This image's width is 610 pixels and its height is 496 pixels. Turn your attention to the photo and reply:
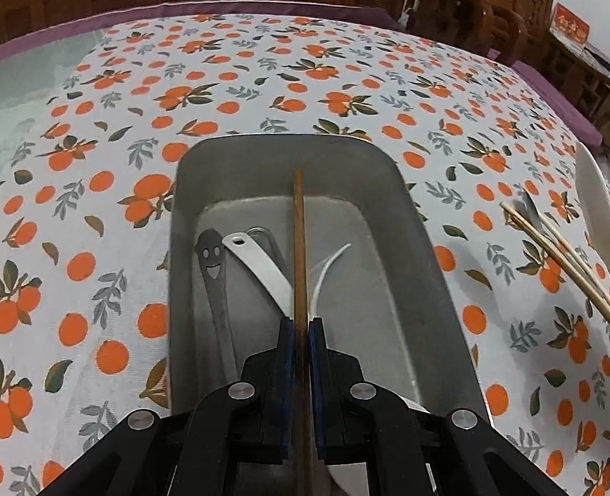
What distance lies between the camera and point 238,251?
176 millimetres

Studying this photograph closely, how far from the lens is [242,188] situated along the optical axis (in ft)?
0.673

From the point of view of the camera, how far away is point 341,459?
0.217 feet

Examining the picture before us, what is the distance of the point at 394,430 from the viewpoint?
6.4 cm

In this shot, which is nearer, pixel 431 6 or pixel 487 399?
pixel 487 399

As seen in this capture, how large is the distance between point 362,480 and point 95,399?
13.6cm

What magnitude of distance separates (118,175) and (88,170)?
3.2cm

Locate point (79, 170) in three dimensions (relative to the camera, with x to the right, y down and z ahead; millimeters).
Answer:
(-183, -63, 212)

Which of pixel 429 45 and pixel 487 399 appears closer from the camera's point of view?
pixel 487 399

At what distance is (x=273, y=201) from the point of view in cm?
21.7

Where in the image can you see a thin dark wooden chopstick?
[299, 246]

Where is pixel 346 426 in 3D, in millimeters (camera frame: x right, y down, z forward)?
(10, 43, 70)

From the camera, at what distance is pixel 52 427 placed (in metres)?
0.115

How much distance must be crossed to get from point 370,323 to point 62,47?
0.611 m

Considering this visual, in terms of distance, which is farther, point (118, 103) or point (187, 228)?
point (118, 103)

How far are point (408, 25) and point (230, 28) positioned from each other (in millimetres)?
772

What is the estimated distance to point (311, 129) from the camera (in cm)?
27.5

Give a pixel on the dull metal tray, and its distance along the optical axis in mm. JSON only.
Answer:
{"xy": [423, 268], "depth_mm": 159}

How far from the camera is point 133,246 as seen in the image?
185 millimetres
